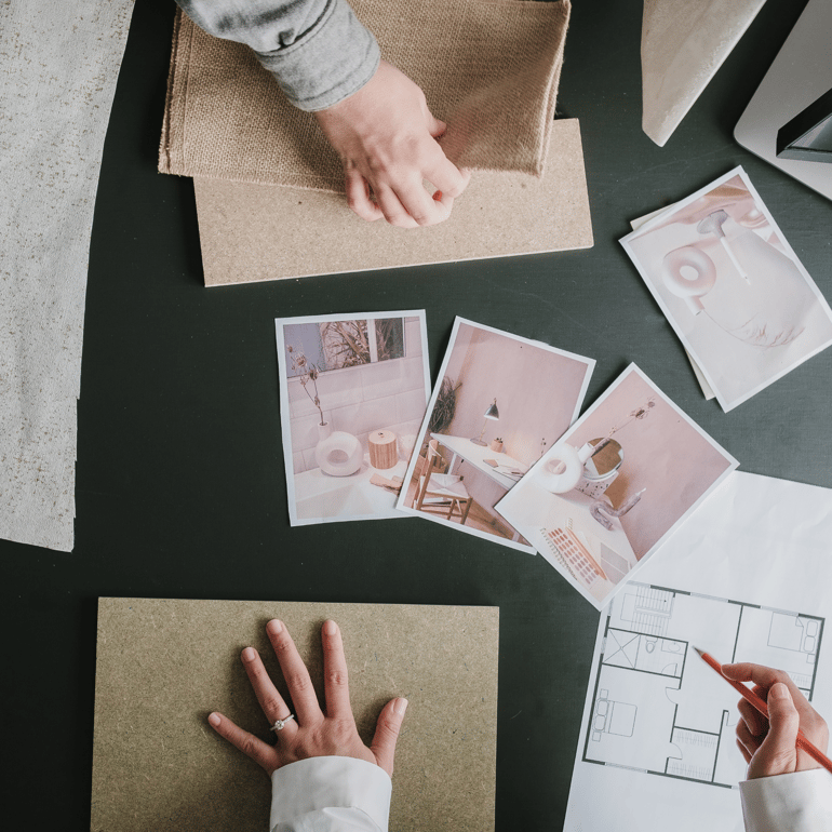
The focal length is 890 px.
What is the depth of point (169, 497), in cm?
78.1
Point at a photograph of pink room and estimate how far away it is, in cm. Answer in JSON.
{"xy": [616, 485], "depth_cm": 78.2}
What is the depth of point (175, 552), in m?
0.779
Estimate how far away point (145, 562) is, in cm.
77.7
